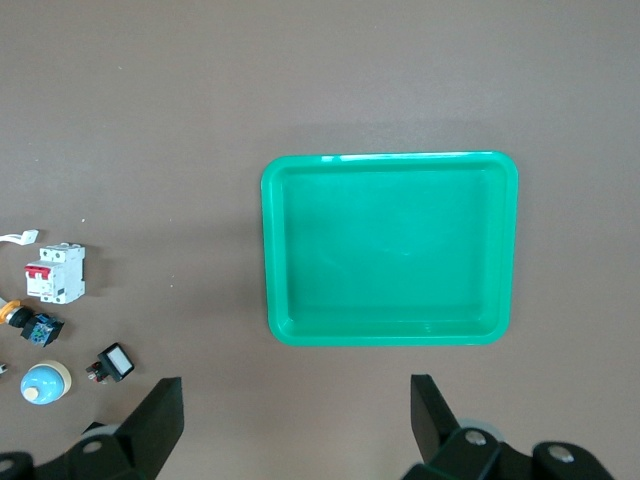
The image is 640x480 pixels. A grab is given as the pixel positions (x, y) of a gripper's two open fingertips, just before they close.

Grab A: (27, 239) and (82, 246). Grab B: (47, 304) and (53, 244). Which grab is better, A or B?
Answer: B

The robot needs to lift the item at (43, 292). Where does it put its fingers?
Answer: [[52, 305], [54, 244]]

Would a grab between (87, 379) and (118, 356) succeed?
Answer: No

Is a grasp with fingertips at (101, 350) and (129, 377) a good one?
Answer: Yes

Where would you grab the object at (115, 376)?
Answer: [[91, 356], [135, 361]]

